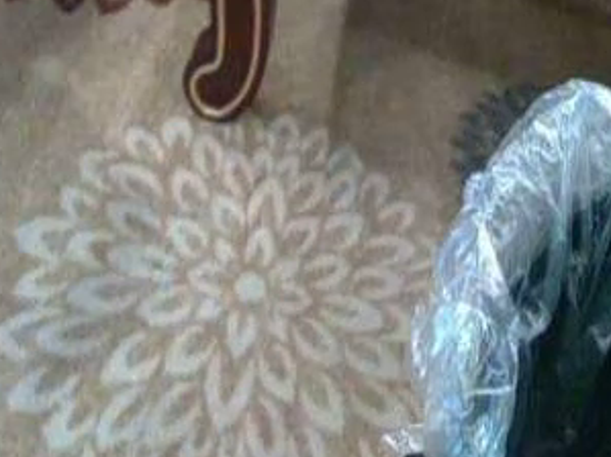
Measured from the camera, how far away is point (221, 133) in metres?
0.832

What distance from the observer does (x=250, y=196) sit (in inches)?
30.81

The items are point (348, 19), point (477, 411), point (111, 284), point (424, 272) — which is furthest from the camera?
point (348, 19)

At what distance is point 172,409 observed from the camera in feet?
2.056

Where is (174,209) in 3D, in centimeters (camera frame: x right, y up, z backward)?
(-13.7, 1.6, -75.7)

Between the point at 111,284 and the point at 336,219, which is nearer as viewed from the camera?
the point at 111,284

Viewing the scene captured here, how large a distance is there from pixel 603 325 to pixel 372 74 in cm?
76.8

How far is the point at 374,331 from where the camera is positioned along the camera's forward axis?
2.305ft

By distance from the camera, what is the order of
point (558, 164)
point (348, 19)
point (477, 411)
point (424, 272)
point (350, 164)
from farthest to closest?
1. point (348, 19)
2. point (350, 164)
3. point (424, 272)
4. point (558, 164)
5. point (477, 411)

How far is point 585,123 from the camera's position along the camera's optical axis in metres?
0.184

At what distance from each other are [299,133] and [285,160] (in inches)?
1.68

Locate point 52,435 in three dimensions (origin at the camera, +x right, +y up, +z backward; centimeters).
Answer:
(-20.9, -13.1, -60.0)

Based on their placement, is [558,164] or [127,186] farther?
[127,186]

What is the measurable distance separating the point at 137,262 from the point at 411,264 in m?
0.295

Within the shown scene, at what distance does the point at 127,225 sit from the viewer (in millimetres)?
737

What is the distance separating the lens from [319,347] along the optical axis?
26.89 inches

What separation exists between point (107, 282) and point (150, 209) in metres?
0.086

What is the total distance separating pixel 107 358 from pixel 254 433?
0.476 ft

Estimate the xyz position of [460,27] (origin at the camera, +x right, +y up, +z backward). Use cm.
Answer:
(25.2, 24.6, -105.1)

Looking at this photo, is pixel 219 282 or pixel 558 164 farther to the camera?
pixel 219 282

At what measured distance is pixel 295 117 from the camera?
0.868 m

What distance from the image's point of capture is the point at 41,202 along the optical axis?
29.02 inches

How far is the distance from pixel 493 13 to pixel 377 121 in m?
0.340
